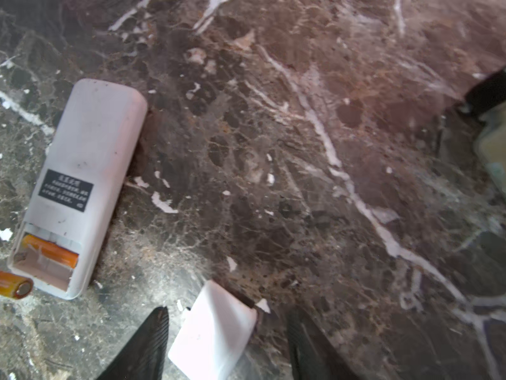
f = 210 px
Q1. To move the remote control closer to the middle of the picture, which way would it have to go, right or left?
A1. right

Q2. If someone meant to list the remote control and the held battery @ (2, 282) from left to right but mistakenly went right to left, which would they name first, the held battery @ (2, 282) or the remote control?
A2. the remote control

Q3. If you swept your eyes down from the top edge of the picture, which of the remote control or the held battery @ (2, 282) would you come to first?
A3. the remote control

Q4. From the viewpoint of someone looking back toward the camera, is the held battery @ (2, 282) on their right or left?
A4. right

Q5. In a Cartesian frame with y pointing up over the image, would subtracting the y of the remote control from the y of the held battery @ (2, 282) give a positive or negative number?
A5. negative

